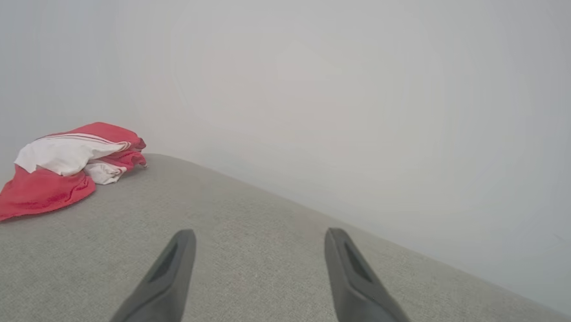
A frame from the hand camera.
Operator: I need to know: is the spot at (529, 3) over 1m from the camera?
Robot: no
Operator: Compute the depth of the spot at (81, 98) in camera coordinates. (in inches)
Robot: It's 36in away.
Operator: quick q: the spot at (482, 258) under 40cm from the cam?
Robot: no
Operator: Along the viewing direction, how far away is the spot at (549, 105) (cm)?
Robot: Roughly 44cm.
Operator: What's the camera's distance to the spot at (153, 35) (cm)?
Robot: I'd say 73cm.
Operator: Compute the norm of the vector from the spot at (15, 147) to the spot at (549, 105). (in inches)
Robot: approx 44in
